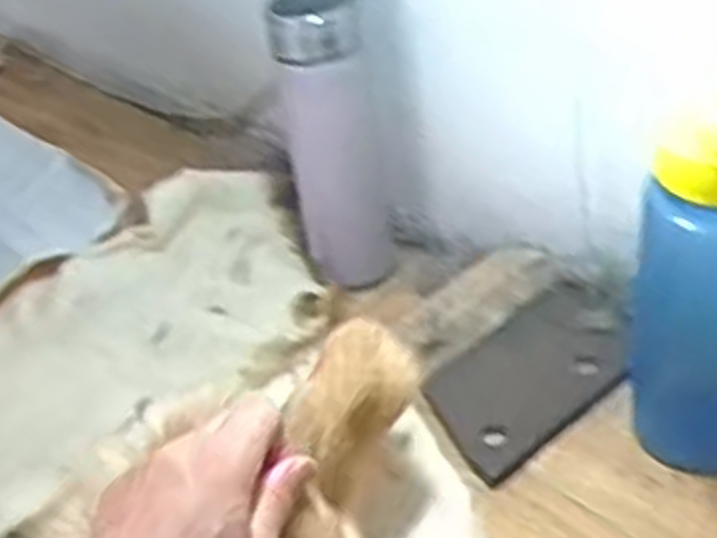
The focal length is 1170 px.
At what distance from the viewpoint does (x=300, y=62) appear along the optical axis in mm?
833

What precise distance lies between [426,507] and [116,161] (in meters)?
0.603

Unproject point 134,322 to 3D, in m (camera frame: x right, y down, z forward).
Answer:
(-0.170, 0.041, 0.914)

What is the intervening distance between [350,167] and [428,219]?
8.5 centimetres

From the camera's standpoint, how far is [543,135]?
35.85 inches

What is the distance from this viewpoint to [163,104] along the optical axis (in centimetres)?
119.3

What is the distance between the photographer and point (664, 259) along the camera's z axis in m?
0.621

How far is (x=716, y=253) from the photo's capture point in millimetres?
608

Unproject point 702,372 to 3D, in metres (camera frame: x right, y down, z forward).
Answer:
(0.193, 0.058, 0.649)

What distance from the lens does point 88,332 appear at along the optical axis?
3.045ft

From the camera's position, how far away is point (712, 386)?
65.1 centimetres

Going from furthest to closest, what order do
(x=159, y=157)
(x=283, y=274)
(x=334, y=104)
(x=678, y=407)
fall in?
1. (x=159, y=157)
2. (x=283, y=274)
3. (x=334, y=104)
4. (x=678, y=407)

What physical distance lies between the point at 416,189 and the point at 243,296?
0.163 metres

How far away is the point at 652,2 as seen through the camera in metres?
0.752

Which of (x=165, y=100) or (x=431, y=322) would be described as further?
(x=165, y=100)

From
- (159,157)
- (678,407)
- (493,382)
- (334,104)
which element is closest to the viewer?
(678,407)

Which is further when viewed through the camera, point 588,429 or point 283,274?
point 283,274

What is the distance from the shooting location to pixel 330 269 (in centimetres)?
96.0

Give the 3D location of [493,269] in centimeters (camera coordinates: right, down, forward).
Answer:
(9.9, 0.0, 85.7)

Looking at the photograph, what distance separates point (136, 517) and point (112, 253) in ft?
1.632

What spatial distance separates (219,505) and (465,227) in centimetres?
50.7

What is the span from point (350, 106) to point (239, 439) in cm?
41.9

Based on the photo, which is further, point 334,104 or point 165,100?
point 165,100
